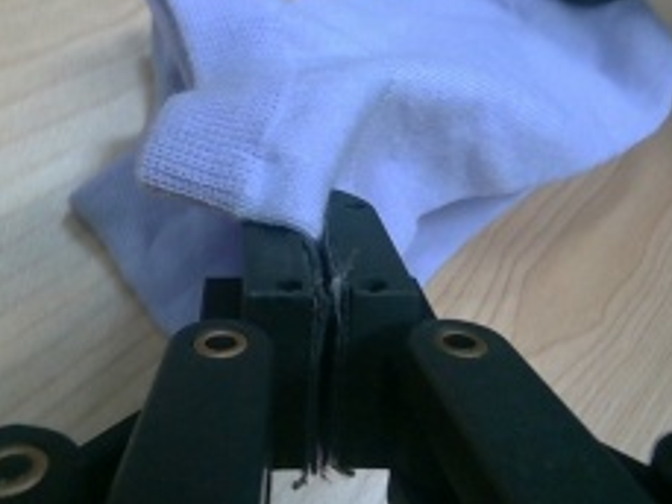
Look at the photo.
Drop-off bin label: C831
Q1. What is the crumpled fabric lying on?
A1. A light wood-grain surface.

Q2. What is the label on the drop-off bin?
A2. The drop-off bin is labelled C831.

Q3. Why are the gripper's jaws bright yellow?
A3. The gripper's jaws are actually black, not yellow.

Q4. From where this photo was taken, how far away is the ribbed cuff at (215, 147), in inches? Answer in a sentence.
A4. From the viewpoint of this photo, the ribbed cuff at (215, 147) is 3.9 inches away.

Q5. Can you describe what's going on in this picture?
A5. A dark two-fingered gripper has its jaws closed at the edge of a soft, pale purple knit fabric. The fabric lies bunched up on a surface with a light wood grain, and a few loose threads are caught between the jaws.

